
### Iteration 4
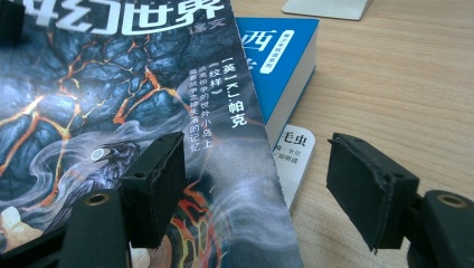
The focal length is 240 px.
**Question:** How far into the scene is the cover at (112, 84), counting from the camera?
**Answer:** About 15.3 cm

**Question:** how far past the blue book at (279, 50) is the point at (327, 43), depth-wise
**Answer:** About 6.1 cm


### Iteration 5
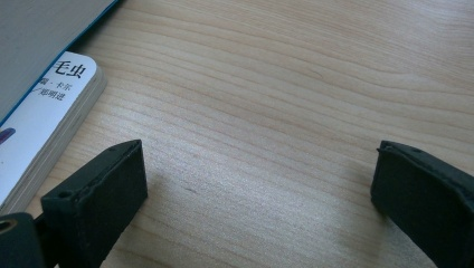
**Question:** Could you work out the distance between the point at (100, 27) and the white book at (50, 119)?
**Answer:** About 7.0 cm

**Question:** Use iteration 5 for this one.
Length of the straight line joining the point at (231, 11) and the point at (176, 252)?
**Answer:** About 13.3 cm

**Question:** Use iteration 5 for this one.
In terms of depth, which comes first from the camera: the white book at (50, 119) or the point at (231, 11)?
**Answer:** The white book at (50, 119)

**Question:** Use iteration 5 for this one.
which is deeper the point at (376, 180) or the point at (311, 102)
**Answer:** The point at (311, 102)

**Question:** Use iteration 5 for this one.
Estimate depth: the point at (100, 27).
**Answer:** About 14.1 cm

